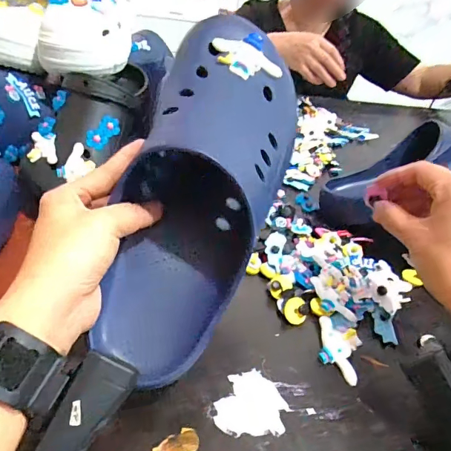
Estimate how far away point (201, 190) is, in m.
0.269
